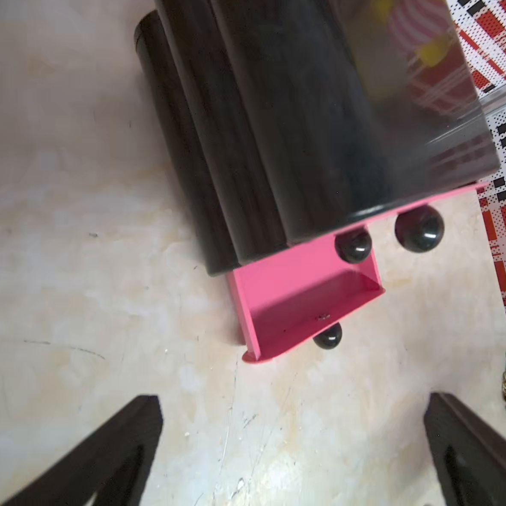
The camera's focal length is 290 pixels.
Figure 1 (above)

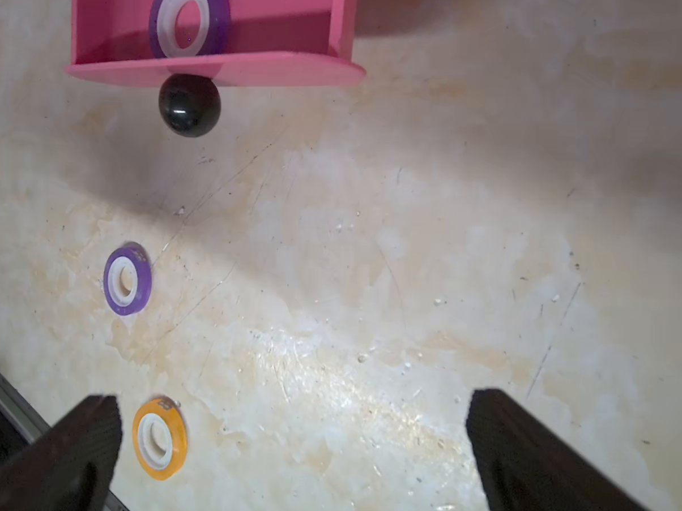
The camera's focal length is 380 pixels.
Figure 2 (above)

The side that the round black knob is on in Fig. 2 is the left.
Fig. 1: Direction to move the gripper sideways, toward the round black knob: right.
